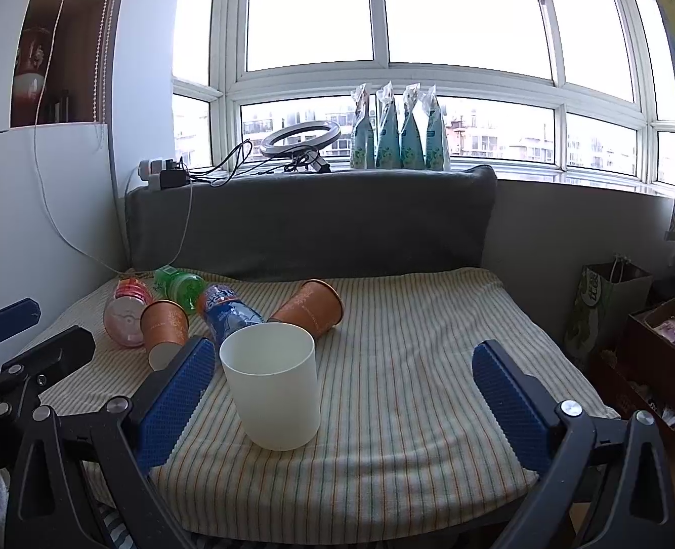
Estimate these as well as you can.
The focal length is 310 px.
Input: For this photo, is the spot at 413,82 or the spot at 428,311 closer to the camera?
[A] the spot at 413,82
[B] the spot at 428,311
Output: B
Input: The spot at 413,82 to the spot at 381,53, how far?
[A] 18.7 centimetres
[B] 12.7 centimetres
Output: A
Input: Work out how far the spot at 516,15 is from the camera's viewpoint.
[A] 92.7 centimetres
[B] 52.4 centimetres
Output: A
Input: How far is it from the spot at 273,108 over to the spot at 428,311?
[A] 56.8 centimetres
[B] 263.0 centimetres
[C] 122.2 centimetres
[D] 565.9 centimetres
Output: C
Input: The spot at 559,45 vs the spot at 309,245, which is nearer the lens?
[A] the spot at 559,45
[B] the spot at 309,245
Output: B
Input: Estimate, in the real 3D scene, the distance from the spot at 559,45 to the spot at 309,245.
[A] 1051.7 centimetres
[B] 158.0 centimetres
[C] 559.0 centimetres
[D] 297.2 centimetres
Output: B
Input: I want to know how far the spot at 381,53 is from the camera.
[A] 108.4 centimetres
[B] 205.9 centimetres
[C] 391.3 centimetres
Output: A
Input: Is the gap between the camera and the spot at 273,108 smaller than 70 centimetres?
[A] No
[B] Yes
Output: A
